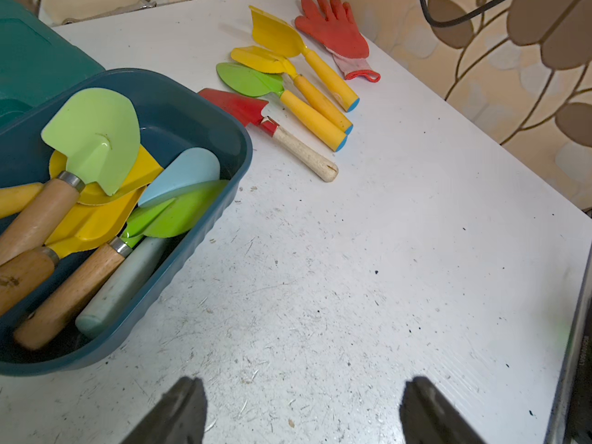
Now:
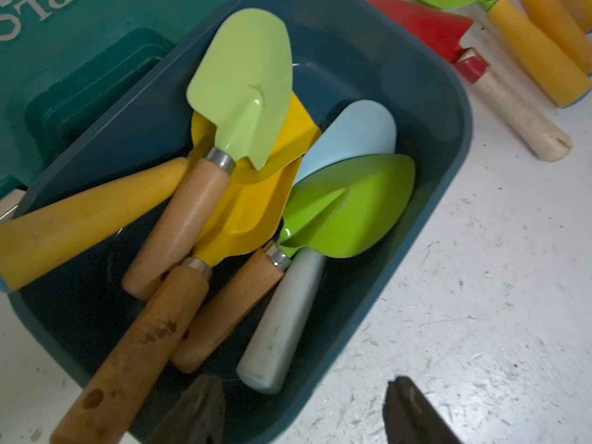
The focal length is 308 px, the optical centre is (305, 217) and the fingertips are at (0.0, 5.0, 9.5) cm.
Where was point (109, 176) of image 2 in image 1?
out of view
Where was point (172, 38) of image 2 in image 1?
[33, 104]
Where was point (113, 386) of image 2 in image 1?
out of view
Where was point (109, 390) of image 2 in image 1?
out of view
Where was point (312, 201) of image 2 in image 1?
[150, 208]
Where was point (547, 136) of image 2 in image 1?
[321, 164]
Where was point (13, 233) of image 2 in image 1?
out of view
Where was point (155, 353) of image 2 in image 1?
out of view
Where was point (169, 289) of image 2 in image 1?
[15, 261]
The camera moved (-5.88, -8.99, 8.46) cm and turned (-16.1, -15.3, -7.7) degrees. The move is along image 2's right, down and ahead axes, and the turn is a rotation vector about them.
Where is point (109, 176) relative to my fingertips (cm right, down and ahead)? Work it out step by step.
Match in image 1: out of view, so can't triangulate
Depth ≈ 17.6 cm
Right of the camera = (x − centre x) × depth ÷ focal length = (109 − 305) × 17.6 ÷ 308 = -11.2 cm
Down from the camera = (y − centre y) × depth ÷ focal length = (176 − 217) × 17.6 ÷ 308 = -2.3 cm
Offset = (right, down, depth) − fingertips = (-11.2, -2.3, 17.6) − (0.0, 5.0, 9.5) = (-11.2, -7.3, 8.1) cm
Is that point where the fingertips would close? no
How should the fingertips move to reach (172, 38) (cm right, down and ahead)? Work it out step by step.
Match in image 1: (33, 104)
Lens distortion: small
With the camera's turn undone = (33, 104) rotated by (16.1, 15.3, 7.7) degrees = (146, -8)
Shift in y = -8 − 38 = -46 px
Pixels from centre = -8 − 217 = -225 px
Depth = (focal length × move down − pixels from centre × move ahead) ÷ shift = (308 × (-8.99) − (-225) × 8.46) ÷ (-46) = (-2768.92 − (-1903.5)) ÷ (-46) = -865.42 ÷ (-46) = 18.8 cm
Right of the camera ≈ -8.2 cm
Down from the camera ≈ -10.2 cm
Offset = (right, down, depth) − fingertips = (-8.2, -10.2, 18.8) − (0.0, 5.0, 9.5) = (-8.2, -15.2, 9.3) cm
Is that point where the fingertips would close? no
